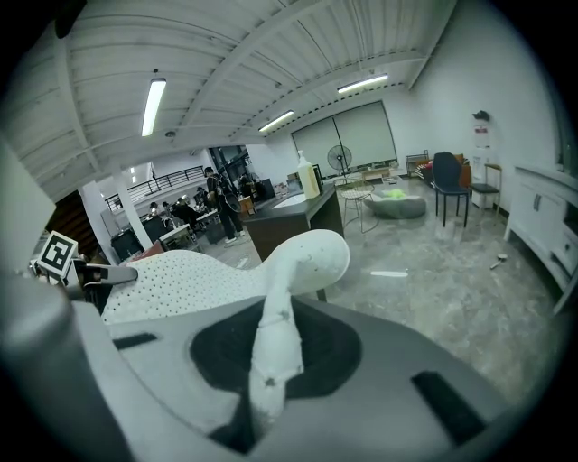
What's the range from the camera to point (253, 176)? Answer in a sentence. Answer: Seen from the camera, point (253, 176) lies at a depth of 6.265 m.
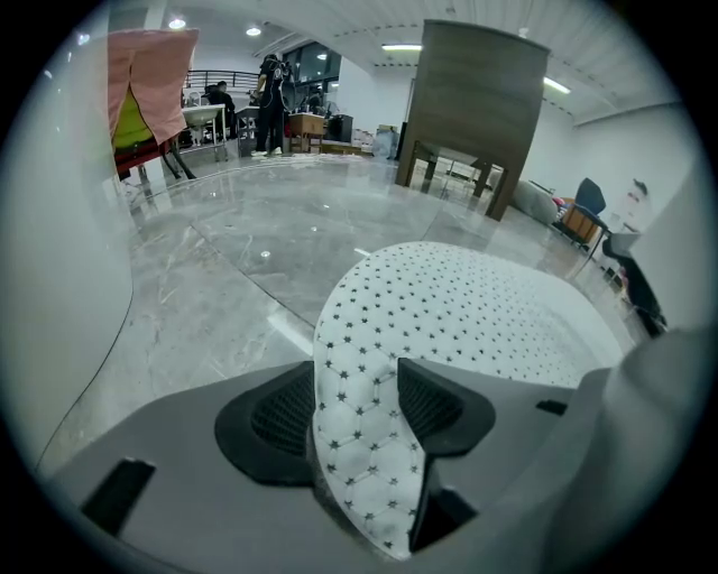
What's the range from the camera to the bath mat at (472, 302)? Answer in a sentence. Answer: Seen from the camera, the bath mat at (472, 302) lies at a depth of 0.168 m.
